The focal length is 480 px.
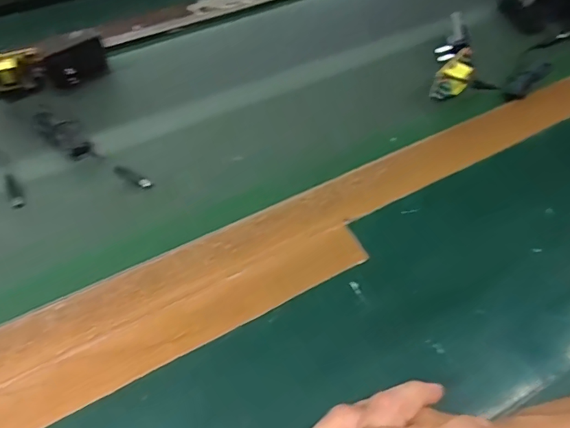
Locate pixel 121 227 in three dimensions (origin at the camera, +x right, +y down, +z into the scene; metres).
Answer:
(-0.154, 0.013, 0.449)

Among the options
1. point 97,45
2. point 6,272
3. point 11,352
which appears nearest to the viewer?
point 11,352

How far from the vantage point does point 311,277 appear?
1.369 feet

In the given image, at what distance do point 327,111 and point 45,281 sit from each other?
0.336 meters

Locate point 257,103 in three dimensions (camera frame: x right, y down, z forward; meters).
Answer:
(-0.033, -0.131, 0.563)

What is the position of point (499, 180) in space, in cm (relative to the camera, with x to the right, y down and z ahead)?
(23.8, -3.7, 52.9)

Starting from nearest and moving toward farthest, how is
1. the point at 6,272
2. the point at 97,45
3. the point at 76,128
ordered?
the point at 6,272 → the point at 76,128 → the point at 97,45

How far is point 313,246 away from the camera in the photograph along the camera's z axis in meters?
0.422

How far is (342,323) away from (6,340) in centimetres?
26.1

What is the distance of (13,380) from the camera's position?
34.6 cm

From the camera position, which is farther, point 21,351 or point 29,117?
point 29,117

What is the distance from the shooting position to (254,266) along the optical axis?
1.350ft

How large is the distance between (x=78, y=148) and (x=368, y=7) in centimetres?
37.3

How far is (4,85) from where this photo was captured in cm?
50.9

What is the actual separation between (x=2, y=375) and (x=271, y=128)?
1.157ft

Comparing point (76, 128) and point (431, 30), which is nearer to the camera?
point (76, 128)

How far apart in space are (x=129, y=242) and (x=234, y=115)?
20.0cm

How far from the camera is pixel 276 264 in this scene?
41.7 cm

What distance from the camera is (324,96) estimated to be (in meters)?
0.541

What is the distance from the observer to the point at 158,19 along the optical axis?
60.2cm

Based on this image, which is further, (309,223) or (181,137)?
(181,137)

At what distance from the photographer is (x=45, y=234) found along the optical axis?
1.417ft

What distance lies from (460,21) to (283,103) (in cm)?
23.4
